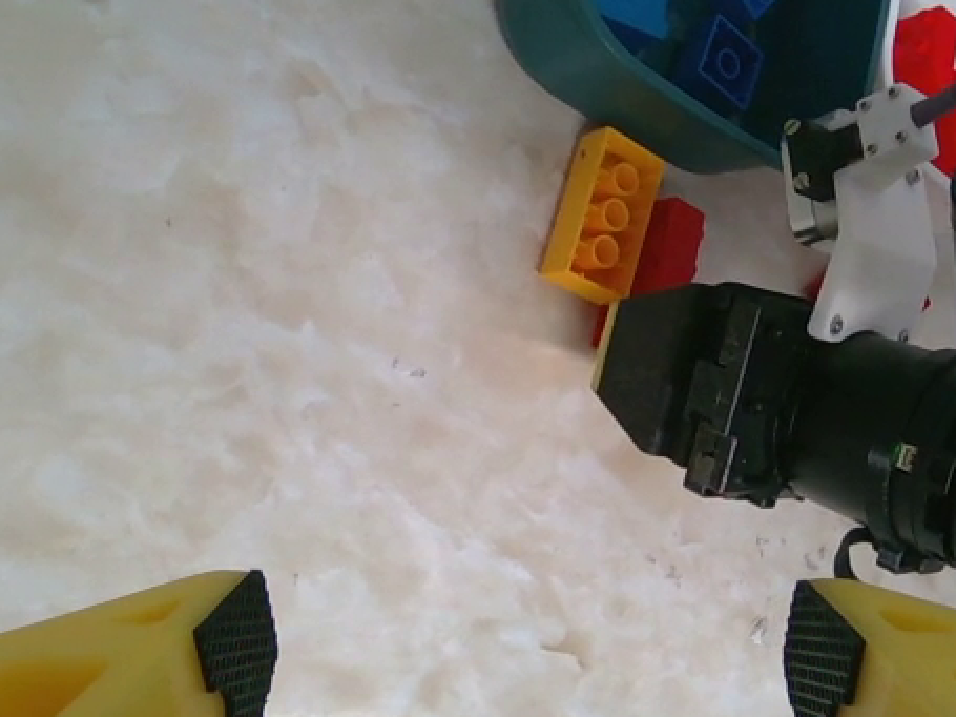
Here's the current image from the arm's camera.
- If the photo were a map with north at the top, would the blue lego at 717,70 be south of the orange lego at 614,179?
= no
- A hand reaching in from which edge of the photo is more likely to knock the blue lego at 717,70, right or left?
= right
